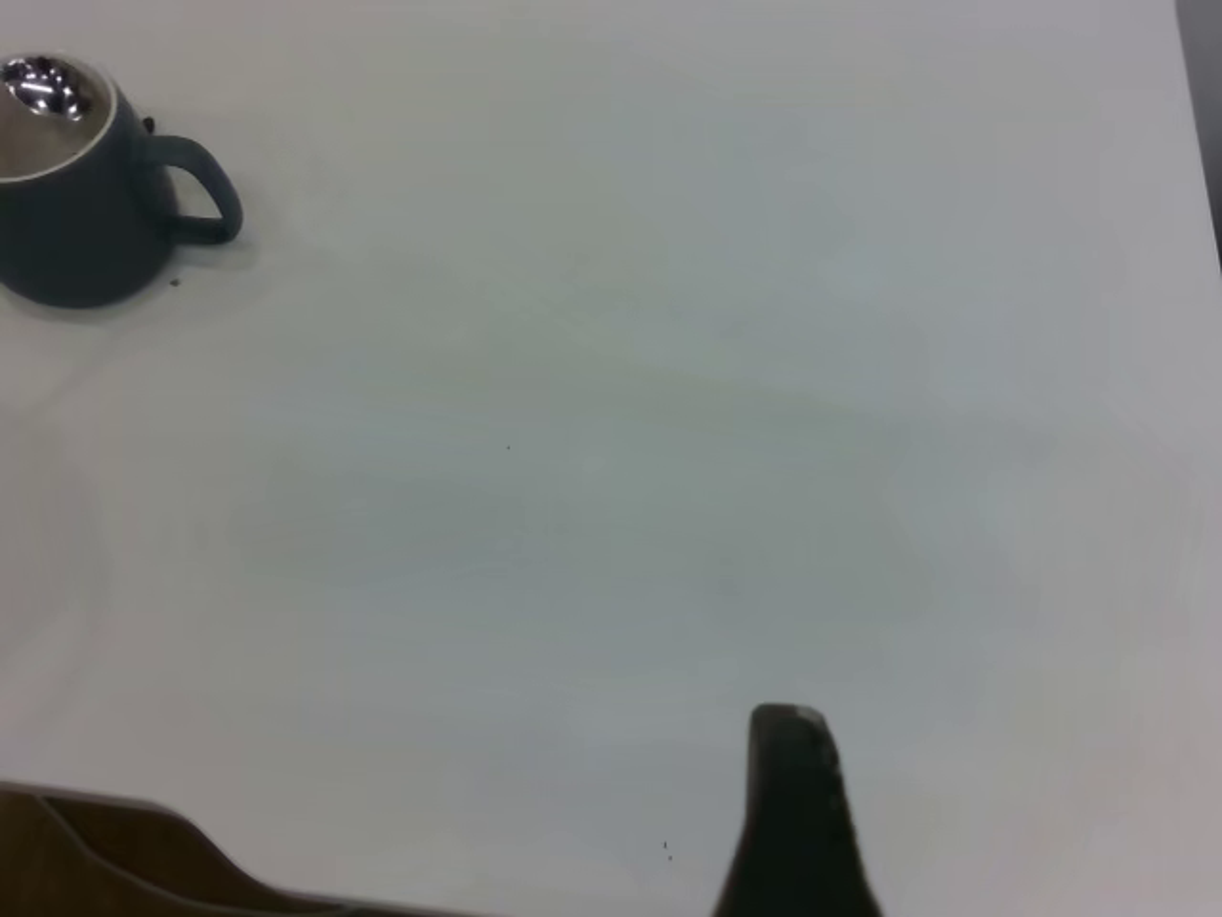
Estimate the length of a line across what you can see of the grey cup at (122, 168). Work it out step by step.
Real size ~ 9.9 cm
Opposite edges: (122, 90), (122, 300)
Apparent size = 300 - 90 = 210 px
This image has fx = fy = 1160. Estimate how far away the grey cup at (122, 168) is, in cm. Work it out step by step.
Depth = focal length * real size / apparent size = 1160 * 9.9 / 210 = 54.7 cm
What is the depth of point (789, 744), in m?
0.11
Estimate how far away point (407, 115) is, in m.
0.63
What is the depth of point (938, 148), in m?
0.63
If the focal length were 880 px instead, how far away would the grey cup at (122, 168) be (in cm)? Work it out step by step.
Depth = focal length * real size / apparent size = 880 * 9.9 / 210 = 41.5 cm
